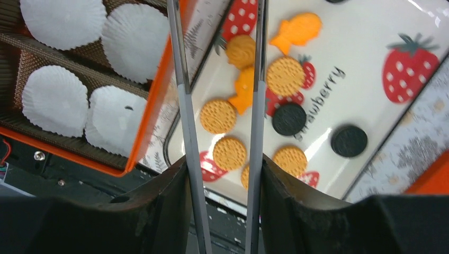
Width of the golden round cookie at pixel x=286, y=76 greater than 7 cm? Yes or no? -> No
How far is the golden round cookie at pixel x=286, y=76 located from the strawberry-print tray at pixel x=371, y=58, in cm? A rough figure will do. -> Somewhere around 11 cm.
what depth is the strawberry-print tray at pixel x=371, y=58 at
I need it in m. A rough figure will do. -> Roughly 0.29 m from the viewpoint.
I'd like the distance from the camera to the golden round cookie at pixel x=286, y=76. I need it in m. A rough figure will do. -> Approximately 0.29 m.
